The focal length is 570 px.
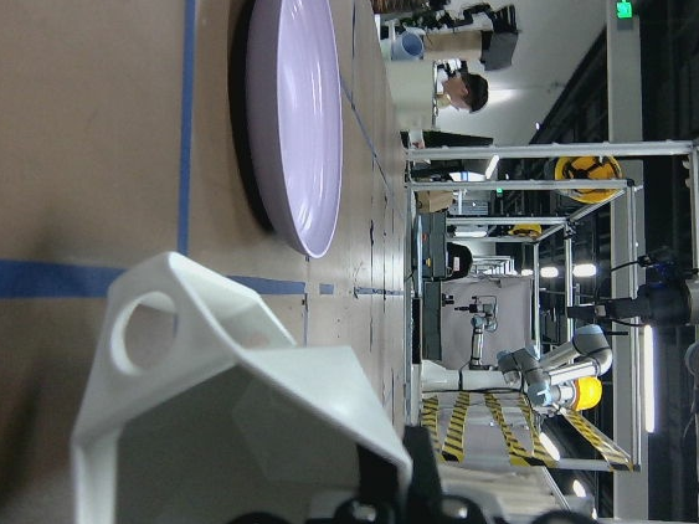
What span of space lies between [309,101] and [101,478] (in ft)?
1.198

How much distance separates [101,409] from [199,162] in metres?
0.156

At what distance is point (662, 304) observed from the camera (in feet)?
2.972

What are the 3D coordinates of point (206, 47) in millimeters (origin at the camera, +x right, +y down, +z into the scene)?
(-67, -100, 267)

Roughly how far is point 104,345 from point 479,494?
4.17 inches

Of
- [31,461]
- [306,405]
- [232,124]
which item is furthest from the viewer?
[232,124]

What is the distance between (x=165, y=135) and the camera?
230mm

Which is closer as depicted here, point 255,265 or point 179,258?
point 179,258

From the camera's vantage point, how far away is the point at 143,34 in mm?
211

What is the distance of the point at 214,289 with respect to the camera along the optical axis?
18.5 centimetres

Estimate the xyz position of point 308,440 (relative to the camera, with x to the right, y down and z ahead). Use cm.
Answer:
(-1.1, 4.6, 15.0)

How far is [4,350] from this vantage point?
14.6 cm

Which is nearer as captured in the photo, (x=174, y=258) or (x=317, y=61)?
(x=174, y=258)

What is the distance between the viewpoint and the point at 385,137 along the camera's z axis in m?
1.149

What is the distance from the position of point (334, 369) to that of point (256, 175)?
18.3 centimetres

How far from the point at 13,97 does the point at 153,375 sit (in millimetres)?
82

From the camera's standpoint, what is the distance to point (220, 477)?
0.488 ft

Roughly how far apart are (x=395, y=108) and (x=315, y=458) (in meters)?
1.333

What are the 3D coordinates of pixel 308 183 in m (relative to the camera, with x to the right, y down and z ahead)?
(-0.032, -0.061, 0.444)

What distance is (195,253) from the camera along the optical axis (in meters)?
0.260

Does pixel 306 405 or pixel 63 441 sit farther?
pixel 63 441

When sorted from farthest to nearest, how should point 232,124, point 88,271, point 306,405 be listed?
point 232,124, point 88,271, point 306,405

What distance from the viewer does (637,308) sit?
35.99 inches
